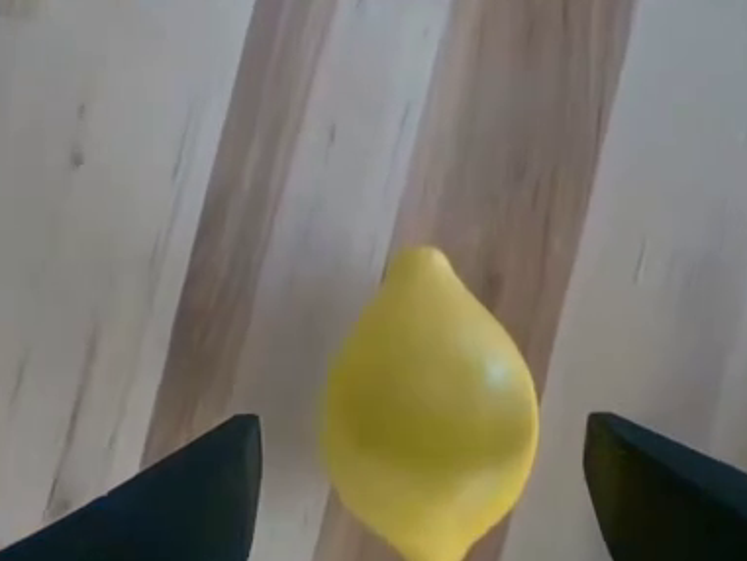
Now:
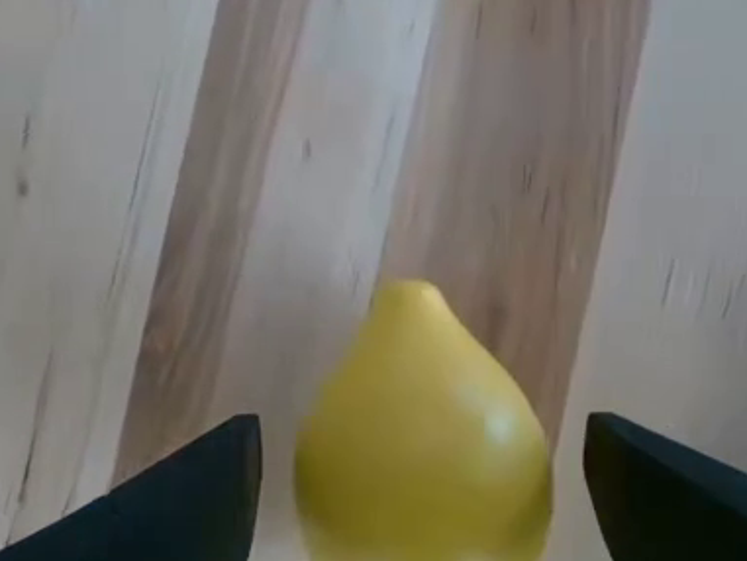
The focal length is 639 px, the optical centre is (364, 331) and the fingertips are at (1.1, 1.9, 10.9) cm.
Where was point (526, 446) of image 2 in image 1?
[518, 389]
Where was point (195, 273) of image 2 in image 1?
[229, 241]
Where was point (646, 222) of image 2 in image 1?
[621, 213]
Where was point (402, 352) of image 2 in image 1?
[414, 307]
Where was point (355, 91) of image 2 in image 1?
[375, 83]
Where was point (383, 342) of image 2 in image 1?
[397, 299]
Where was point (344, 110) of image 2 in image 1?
[364, 100]
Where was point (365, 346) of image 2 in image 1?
[381, 303]
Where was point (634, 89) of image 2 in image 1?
[616, 92]
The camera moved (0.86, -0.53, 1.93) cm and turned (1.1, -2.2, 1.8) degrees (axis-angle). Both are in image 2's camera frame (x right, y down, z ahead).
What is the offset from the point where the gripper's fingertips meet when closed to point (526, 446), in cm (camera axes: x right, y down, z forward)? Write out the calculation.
In image 1: (518, 389)
Lens distortion: small
Corrected for the turn = (518, 389) rotated by (-1.1, 2.2, -1.8) degrees = (546, 397)
Parallax in y = 397 - 446 = -49 px
Pixels from centre = 397 - 331 = 66 px
Depth = (focal length * move down - pixels from centre * move ahead) / parallax = (639 * (-0.53) - 66 * 1.93) / (-49) = (-338.67 - 127.38) / (-49) = -466.05 / (-49) = 9.5 cm
Right of the camera = (x - centre x) * depth / focal length = (526 - 364) * 9.5 / 639 = 2.4 cm
Down from the camera = (y - centre y) * depth / focal length = (446 - 331) * 9.5 / 639 = 1.7 cm
Offset = (right, down, depth) - fingertips = (2.4, 1.7, 9.5) - (1.1, 1.9, 10.9) = (1.3, -0.2, -1.4) cm
Between the fingers? yes
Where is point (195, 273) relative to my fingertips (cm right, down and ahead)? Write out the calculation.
In image 1: (229, 241)
Lens distortion: small
Corrected for the turn = (229, 241) rotated by (-1.1, 2.2, -1.8) degrees = (252, 258)
Parallax in x = 252 - 195 = 57 px
Pixels from centre = 252 - 364 = -112 px
Depth = (focal length * move right - pixels from centre * move ahead) / parallax = (639 * 0.86 - (-112) * 1.93) / 57 = (549.54 - (-216.16)) / 57 = 765.7 / 57 = 13.4 cm
Right of the camera = (x - centre x) * depth / focal length = (195 - 364) * 13.4 / 639 = -3.5 cm
Down from the camera = (y - centre y) * depth / focal length = (273 - 331) * 13.4 / 639 = -1.2 cm
Offset = (right, down, depth) - fingertips = (-3.5, -1.2, 13.4) - (1.1, 1.9, 10.9) = (-4.6, -3.1, 2.5) cm
Between the fingers? no
